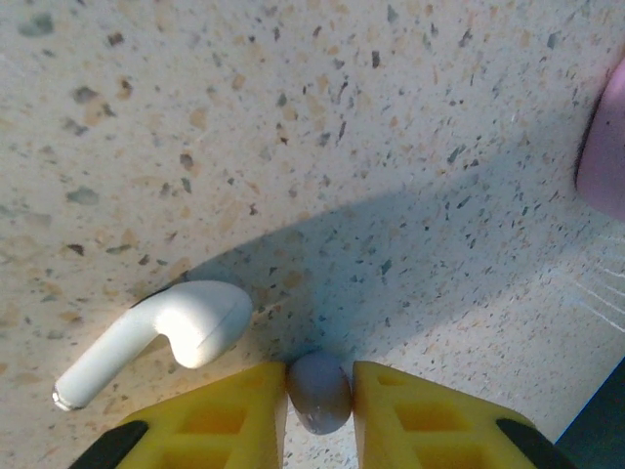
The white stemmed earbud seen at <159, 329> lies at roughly 0.061 meters from the camera.
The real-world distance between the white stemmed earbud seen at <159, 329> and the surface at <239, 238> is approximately 0.020 meters.
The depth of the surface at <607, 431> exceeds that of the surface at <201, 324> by 0.344 meters.
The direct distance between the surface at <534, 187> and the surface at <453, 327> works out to 0.053 meters.
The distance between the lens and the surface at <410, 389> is 0.074 meters.
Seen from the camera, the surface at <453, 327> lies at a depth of 0.133 meters.
